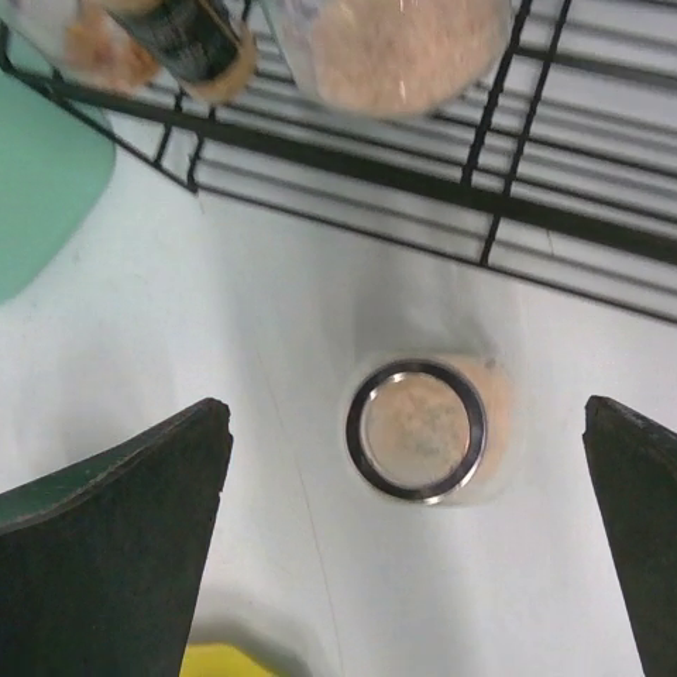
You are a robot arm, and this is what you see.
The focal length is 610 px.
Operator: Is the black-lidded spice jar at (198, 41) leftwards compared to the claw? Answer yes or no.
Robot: yes
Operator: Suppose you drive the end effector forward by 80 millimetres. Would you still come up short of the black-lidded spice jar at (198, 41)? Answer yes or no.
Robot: yes
